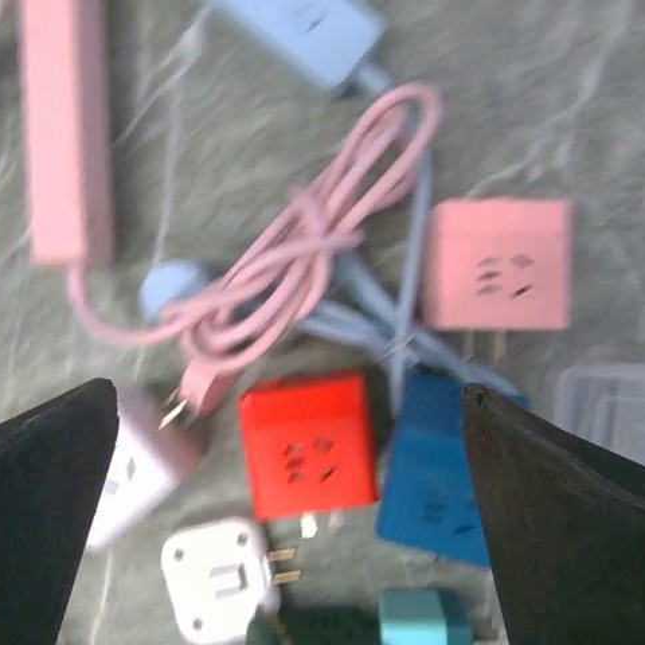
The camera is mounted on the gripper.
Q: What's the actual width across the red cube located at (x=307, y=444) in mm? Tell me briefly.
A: Somewhere near 60 mm.
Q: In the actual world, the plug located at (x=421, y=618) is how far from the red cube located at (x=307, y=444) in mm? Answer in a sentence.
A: My estimate is 112 mm.
